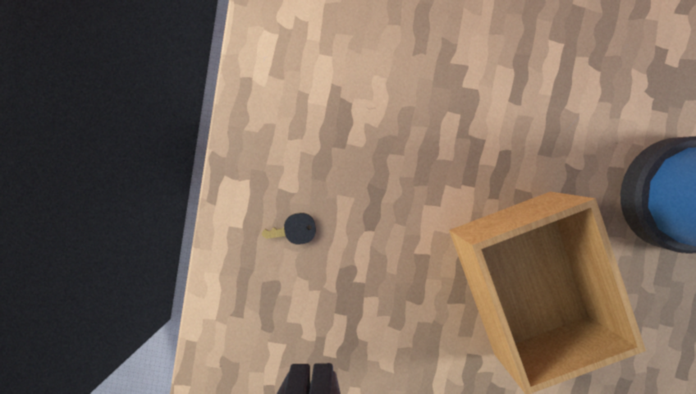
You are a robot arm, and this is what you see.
**distance from camera to pixel x=80, y=16 in inches?**
20.6 inches

**Pixel x=566, y=156 and the key seen at x=295, y=229: distance in inches?**
8.8 inches

**What is the distance between the camera and the key seen at x=295, y=229 in inches?**
13.1 inches

**distance from camera to pixel x=443, y=40 in inches?**
12.8 inches

